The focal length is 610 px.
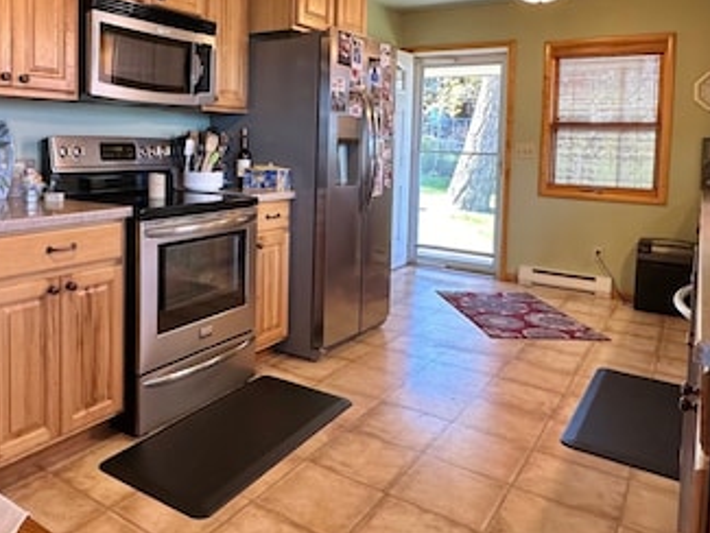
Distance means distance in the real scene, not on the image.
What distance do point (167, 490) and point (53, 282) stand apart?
2.67 ft

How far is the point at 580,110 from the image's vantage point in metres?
5.16

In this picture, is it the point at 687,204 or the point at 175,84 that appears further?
the point at 687,204

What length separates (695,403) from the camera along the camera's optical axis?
1.60 meters

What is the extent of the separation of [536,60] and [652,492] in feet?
12.1

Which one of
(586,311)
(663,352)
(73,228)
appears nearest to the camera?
(73,228)

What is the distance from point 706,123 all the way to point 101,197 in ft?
14.3

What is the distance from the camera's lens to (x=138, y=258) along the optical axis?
229cm

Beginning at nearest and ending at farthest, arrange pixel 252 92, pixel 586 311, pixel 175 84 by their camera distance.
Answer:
pixel 175 84
pixel 252 92
pixel 586 311

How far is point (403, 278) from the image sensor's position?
18.2 feet

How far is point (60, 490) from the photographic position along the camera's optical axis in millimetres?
2131

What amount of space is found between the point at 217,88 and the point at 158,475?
6.20 ft

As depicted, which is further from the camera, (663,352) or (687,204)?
(687,204)

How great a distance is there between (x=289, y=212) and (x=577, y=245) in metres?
2.90

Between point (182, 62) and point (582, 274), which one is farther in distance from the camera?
point (582, 274)

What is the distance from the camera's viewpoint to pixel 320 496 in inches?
88.8

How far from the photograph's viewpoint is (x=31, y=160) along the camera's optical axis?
253 cm

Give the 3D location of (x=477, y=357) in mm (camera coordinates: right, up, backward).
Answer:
(651, -473, -3708)

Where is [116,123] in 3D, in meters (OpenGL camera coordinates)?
(-1.21, 0.72, -2.90)

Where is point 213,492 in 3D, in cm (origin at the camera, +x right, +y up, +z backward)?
(-50, -76, -220)

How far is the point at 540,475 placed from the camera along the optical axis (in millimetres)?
2531

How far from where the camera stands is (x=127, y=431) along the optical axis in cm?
251

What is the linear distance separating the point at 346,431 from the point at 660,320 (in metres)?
2.89
